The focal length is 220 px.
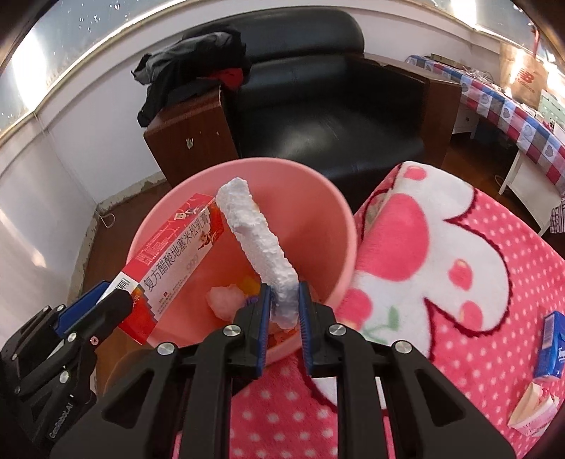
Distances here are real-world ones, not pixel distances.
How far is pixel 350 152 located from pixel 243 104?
48.2cm

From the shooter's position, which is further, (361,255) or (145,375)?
(361,255)

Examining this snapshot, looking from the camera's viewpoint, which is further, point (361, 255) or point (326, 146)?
point (326, 146)

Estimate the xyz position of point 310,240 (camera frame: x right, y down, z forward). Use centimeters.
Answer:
(3.5, 1.0, 27.5)

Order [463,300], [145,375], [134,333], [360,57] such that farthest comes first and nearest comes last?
[360,57]
[463,300]
[134,333]
[145,375]

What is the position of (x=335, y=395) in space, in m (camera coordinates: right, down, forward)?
(0.036, 0.114, 0.118)

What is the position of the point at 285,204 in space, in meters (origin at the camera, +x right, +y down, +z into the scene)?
(0.002, -0.036, 0.269)

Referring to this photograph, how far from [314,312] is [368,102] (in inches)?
34.73

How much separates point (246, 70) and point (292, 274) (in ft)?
2.422

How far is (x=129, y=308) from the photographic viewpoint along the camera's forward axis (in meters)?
0.104

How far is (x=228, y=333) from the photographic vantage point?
77 millimetres

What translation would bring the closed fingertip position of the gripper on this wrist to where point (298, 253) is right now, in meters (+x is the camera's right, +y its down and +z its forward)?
(0.022, -0.006, 0.195)

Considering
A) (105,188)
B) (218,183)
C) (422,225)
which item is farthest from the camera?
(105,188)

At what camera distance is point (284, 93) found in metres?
0.742

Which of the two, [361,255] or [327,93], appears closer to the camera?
[361,255]

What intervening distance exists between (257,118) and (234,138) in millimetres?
352

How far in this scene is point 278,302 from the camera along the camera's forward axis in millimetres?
120

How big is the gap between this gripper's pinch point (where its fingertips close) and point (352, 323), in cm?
6.0

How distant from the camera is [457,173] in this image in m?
0.905

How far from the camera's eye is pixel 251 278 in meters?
0.381

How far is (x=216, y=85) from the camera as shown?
484 millimetres

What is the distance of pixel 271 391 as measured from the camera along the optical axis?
0.398 ft

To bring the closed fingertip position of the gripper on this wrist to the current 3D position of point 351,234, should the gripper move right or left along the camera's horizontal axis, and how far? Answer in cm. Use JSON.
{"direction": "right", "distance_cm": 5.2}

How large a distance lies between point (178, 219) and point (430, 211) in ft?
0.790

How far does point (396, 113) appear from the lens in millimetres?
584

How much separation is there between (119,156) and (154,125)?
981 mm

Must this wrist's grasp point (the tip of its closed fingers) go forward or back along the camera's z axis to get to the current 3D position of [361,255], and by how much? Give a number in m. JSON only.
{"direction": "forward", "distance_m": 0.049}
